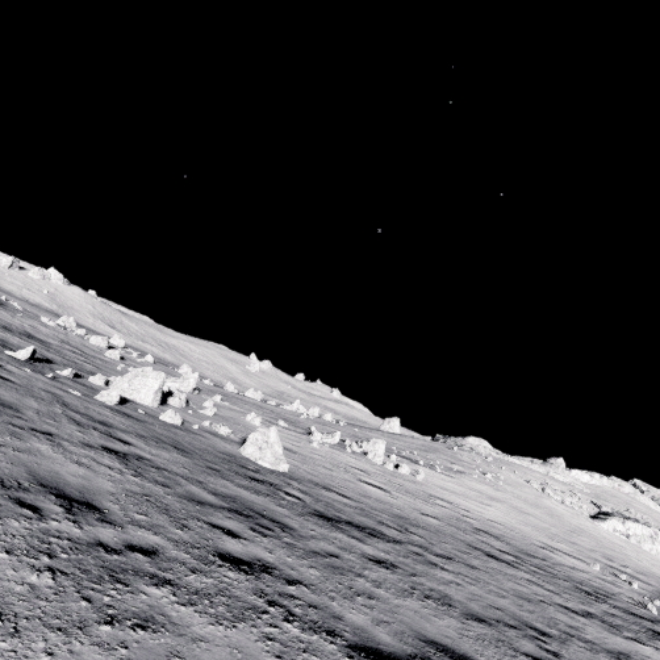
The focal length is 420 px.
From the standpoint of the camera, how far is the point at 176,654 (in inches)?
140

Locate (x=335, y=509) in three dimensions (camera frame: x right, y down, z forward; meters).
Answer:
(0.19, 5.19, 12.13)

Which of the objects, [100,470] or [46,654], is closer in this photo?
[46,654]

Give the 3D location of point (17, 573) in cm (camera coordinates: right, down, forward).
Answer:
(-268, 211, 371)

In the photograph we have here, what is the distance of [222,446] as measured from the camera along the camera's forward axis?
14434mm

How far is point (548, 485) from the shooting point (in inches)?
1928

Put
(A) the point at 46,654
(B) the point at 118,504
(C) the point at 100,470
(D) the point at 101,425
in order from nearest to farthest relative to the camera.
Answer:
(A) the point at 46,654 → (B) the point at 118,504 → (C) the point at 100,470 → (D) the point at 101,425

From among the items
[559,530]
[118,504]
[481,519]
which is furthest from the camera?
[559,530]

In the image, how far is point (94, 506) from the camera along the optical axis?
223 inches

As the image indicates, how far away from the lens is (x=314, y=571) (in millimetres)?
6803

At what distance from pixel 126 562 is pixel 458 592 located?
7.43m

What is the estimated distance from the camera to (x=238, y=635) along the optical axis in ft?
13.8

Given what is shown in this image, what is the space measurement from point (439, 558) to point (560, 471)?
2622 inches

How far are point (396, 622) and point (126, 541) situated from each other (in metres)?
3.98

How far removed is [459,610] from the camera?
7964 mm

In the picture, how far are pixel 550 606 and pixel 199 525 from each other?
10.3 m

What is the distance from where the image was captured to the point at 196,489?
8.40m

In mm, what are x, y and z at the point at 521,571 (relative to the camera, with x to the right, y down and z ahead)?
(6603, 8354, 14394)

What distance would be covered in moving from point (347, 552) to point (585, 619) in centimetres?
808

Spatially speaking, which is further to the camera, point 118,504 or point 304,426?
point 304,426

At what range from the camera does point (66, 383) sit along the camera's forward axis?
1364 cm

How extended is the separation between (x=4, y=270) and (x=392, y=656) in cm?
9002

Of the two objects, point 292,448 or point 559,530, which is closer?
point 292,448
